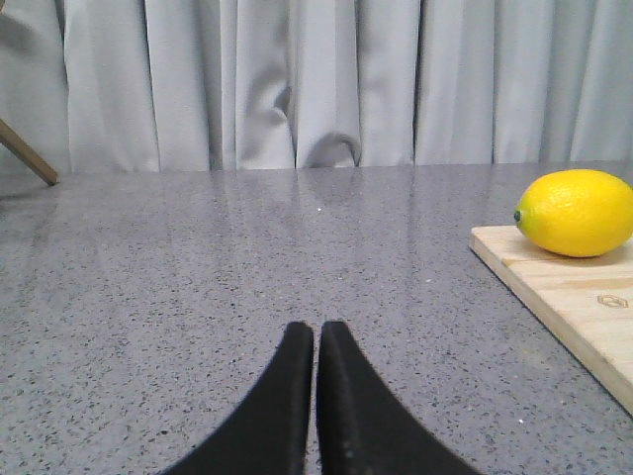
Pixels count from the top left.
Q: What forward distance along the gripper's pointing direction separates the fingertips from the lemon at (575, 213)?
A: 21.2 cm.
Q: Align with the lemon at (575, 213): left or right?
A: Right.
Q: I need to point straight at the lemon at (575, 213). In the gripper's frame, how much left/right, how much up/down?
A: Right by 17.8 cm, down by 4.2 cm.
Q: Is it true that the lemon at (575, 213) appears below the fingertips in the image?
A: No.
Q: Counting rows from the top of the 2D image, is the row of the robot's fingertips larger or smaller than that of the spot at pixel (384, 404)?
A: Smaller.
